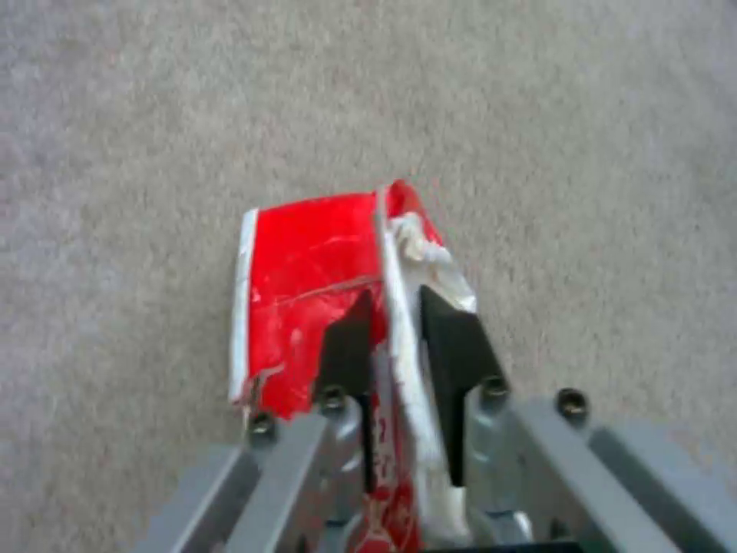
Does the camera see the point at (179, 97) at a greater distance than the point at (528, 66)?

No.

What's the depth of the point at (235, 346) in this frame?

The point at (235, 346) is at a depth of 5 in.

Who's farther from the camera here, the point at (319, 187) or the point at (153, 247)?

Looking at the point at (319, 187) and the point at (153, 247), the one further back is the point at (319, 187).

